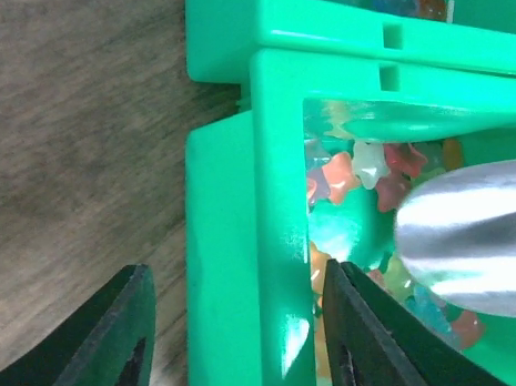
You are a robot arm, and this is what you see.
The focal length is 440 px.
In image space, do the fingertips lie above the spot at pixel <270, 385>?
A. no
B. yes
B. yes
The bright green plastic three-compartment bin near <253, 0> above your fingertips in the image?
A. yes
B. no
A. yes
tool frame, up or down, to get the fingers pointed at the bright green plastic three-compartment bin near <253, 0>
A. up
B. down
A. up
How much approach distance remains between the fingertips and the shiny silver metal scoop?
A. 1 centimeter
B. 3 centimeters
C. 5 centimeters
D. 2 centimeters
C. 5 centimeters
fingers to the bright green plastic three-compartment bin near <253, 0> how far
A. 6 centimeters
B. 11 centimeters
A. 6 centimeters
